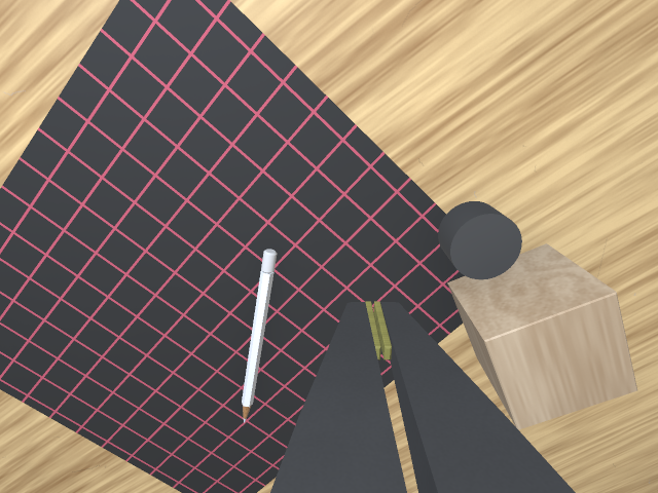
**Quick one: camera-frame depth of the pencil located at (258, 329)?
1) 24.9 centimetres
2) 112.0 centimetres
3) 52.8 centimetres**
1

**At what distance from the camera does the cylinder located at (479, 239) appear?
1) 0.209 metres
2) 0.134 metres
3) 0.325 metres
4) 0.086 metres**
1

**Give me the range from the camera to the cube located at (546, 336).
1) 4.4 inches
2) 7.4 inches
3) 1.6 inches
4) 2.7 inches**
2

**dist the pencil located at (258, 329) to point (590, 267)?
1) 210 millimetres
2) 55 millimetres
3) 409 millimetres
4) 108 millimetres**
1

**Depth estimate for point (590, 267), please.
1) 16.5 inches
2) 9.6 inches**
2

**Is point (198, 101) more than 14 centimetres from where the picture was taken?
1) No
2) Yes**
2

